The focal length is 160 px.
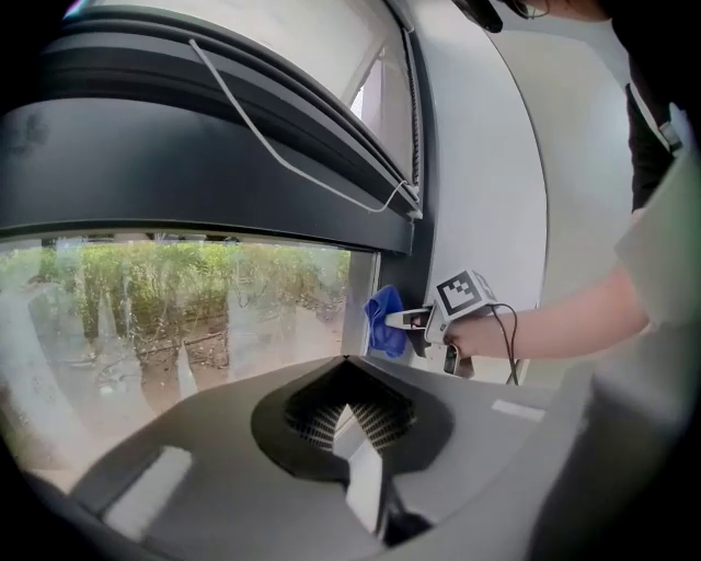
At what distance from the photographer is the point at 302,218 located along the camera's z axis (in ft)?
0.405

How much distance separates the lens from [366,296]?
42.7cm

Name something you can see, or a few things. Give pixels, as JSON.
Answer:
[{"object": "thin white cord", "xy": [285, 164]}, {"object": "plain white wall", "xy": [493, 185]}]

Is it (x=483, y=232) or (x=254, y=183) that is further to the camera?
(x=483, y=232)

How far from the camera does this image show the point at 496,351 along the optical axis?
0.582ft

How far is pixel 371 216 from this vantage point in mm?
205

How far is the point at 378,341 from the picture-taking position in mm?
329

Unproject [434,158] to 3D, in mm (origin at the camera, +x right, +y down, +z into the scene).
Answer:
(203, -284, 314)

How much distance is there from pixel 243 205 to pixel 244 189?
1.0cm

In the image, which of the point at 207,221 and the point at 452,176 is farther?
the point at 452,176

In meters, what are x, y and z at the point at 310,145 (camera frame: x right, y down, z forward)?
(-0.029, -0.104, 0.107)

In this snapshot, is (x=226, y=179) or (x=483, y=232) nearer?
(x=226, y=179)

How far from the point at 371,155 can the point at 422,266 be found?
26.2cm

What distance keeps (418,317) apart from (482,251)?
8.47 inches

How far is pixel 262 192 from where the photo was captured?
3.67 inches

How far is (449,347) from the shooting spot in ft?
0.715

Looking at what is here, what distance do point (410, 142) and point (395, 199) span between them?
7.71 inches

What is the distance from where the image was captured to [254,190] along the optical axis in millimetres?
89
